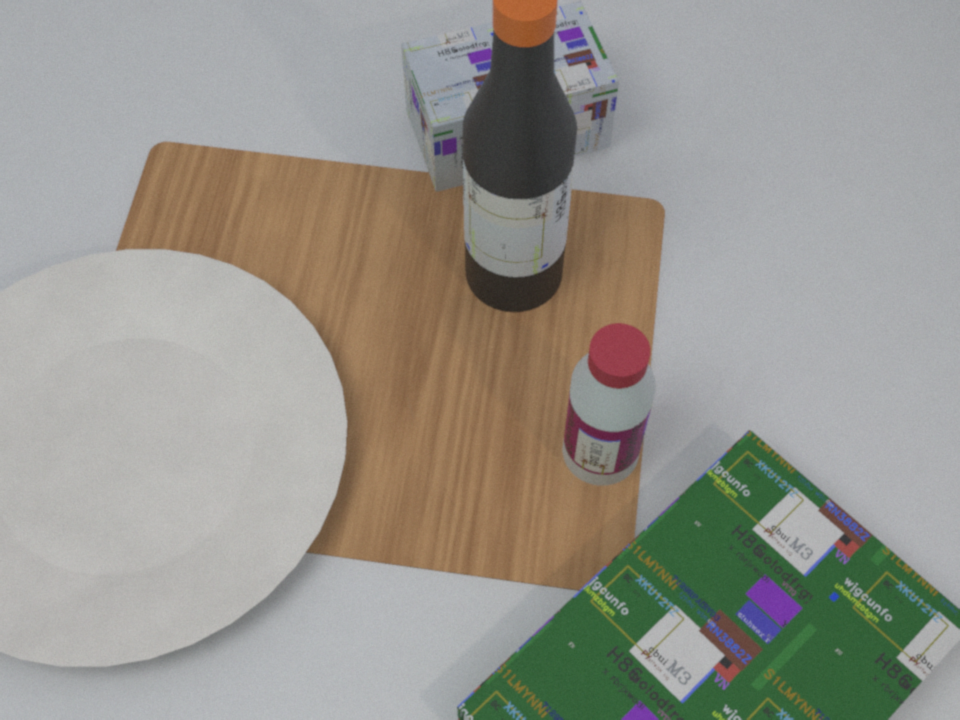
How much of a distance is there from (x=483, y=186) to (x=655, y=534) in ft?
0.670

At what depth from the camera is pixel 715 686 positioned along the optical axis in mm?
641

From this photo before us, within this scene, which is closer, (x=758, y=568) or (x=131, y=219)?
(x=758, y=568)

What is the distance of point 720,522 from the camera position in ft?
2.242

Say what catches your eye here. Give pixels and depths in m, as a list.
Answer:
- plate (155, 453): 0.732 m

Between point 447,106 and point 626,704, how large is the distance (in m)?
0.361

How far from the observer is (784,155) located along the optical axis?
0.841 metres

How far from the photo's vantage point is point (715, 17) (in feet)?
2.949

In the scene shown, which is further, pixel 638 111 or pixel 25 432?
pixel 638 111

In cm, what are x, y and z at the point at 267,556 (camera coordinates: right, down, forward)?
(-11.3, 10.5, 69.1)

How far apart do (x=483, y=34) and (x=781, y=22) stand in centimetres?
22.9

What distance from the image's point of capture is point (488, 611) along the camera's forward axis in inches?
27.30

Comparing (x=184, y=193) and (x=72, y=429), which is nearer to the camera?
(x=72, y=429)

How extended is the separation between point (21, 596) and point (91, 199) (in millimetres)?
267

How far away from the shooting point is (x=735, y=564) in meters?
0.672

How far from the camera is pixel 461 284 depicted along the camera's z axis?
79.1 centimetres

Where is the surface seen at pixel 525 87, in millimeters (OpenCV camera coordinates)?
(22, -132, 625)

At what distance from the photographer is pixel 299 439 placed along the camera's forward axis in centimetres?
72.7
